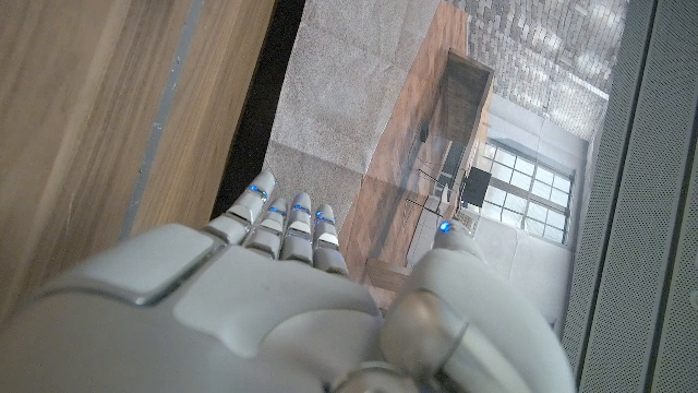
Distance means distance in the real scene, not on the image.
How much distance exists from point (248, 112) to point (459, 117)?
0.44 metres

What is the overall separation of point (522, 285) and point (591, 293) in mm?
796

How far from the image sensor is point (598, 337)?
3.216ft

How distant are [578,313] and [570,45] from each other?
3.360 feet

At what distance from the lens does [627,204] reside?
3.288 feet

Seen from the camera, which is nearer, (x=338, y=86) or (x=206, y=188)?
(x=206, y=188)

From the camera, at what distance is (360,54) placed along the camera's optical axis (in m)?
0.47

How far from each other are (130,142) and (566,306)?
877 millimetres

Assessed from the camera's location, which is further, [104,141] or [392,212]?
[392,212]

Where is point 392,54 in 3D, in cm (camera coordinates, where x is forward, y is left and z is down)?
(48.8, -9.6, -27.6)

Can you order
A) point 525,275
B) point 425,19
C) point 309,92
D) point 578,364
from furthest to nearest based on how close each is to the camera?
point 578,364 → point 525,275 → point 425,19 → point 309,92

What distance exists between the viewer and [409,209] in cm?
50.5

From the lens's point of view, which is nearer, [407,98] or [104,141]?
[104,141]

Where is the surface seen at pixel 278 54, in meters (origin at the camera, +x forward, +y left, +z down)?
(0.482, 0.131, -0.272)

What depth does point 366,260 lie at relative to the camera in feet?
1.60

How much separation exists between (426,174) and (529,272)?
343 millimetres

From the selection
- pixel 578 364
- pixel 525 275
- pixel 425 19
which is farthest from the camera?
pixel 578 364

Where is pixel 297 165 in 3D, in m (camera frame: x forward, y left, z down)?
(0.452, 0.088, -0.063)

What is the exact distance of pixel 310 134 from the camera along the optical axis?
0.46 m

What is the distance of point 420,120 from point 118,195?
0.48 meters

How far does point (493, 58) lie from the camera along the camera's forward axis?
0.54m

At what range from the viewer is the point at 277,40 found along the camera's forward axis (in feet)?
1.59

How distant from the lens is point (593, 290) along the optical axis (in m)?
1.02
